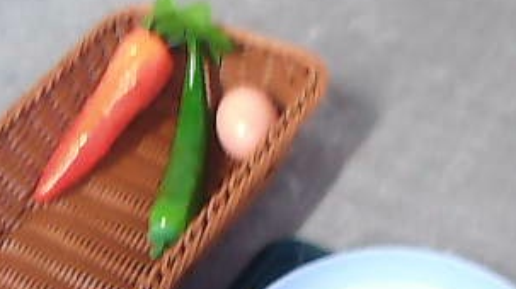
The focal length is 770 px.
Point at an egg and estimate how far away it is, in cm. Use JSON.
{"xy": [244, 114], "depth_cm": 50.8}
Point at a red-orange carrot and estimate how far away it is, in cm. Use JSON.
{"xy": [138, 72], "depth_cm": 54.0}
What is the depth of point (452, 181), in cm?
51.1
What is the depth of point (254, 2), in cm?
66.8
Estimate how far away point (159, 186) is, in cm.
53.8
